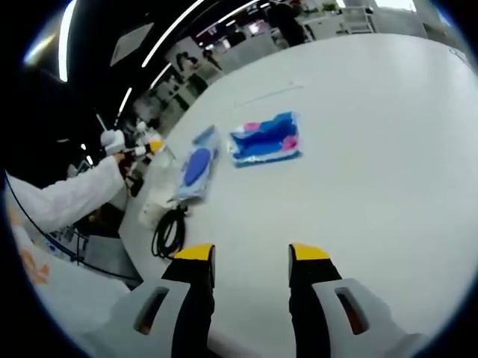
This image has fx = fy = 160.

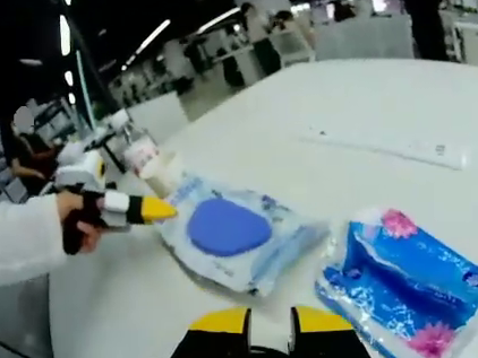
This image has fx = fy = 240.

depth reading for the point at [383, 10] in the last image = 81 inches
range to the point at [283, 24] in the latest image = 93 inches
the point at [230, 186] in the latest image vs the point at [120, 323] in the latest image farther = The point at [230, 186] in the latest image
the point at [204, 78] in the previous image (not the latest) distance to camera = 98 inches
